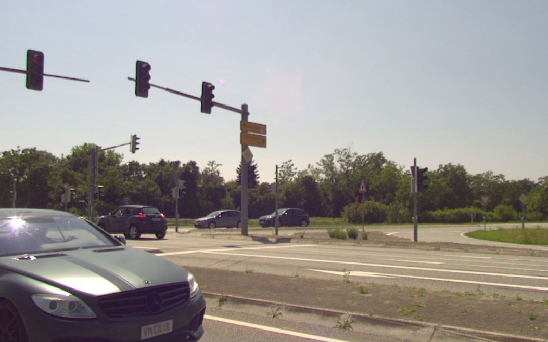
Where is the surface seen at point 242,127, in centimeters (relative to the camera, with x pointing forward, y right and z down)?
(2569, -159, -207)

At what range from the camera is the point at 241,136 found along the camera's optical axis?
25.6 m

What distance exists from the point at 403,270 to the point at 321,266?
169cm

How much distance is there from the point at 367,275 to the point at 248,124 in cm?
1685

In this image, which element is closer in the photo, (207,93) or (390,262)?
(390,262)

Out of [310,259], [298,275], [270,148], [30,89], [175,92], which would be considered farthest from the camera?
[270,148]

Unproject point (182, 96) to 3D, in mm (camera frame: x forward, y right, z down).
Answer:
(22966, -4046, -3186)

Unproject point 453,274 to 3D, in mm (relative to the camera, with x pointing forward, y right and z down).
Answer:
(10132, 3422, 1939)

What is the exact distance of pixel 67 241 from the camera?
6340 millimetres

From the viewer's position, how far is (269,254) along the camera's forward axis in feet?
48.8

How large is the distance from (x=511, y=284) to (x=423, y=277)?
4.78 feet

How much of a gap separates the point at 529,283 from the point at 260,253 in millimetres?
7548

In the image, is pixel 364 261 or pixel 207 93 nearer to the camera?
pixel 364 261

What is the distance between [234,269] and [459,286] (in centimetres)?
459

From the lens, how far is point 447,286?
8.71 m

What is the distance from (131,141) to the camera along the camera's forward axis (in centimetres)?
3793

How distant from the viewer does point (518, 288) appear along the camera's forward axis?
27.4ft

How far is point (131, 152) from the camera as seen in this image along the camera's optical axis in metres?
37.9

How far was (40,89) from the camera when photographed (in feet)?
61.5

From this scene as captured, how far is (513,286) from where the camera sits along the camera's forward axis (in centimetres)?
854

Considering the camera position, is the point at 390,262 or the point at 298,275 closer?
the point at 298,275

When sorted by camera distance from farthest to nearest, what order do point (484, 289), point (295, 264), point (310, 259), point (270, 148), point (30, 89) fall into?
point (270, 148), point (30, 89), point (310, 259), point (295, 264), point (484, 289)

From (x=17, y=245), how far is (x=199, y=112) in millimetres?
17825
